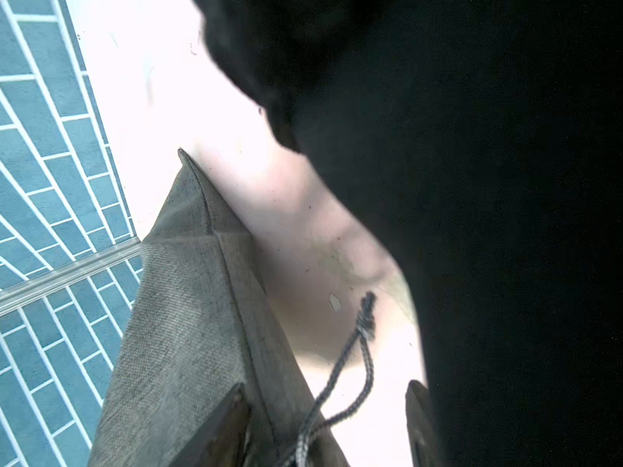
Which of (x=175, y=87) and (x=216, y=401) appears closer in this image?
(x=216, y=401)

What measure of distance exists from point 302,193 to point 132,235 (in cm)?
70.9

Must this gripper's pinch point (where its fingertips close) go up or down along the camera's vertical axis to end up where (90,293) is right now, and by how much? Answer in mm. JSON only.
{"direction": "down", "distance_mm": 79}

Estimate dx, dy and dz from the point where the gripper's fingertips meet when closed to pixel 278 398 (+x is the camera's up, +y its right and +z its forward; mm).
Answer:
(-7, -17, 8)

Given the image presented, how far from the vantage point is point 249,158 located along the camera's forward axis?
16.2 centimetres

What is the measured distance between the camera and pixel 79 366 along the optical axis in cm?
56.4

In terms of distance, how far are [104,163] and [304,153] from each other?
20.77 inches

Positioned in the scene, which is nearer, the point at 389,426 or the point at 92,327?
the point at 389,426

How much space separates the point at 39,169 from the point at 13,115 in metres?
0.094

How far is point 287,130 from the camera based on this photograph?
0.410ft

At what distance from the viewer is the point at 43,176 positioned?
44.1cm

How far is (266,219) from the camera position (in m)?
0.177

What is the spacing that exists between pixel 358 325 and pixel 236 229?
101 millimetres

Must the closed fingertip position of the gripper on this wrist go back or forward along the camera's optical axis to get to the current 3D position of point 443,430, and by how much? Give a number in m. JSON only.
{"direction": "back", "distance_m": 0.027}

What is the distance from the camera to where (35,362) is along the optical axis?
54.3cm

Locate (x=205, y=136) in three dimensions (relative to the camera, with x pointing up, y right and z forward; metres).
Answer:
(0.065, -0.075, 0.193)

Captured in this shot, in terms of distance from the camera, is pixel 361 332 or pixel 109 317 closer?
pixel 361 332

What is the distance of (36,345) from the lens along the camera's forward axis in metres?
0.555

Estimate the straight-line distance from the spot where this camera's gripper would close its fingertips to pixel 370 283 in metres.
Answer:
0.053

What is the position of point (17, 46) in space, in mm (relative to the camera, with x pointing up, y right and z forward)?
(196, -329, 314)

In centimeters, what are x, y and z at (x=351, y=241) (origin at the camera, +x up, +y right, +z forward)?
(-0.4, 2.0, 12.6)

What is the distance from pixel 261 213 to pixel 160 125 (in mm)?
149

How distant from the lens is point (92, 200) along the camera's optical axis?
0.535 m

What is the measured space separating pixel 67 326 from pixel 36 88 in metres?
0.469

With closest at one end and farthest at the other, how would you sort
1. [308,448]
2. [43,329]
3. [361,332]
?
[308,448] → [361,332] → [43,329]

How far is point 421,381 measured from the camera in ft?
0.423

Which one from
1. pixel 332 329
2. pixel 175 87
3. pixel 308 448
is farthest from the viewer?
pixel 175 87
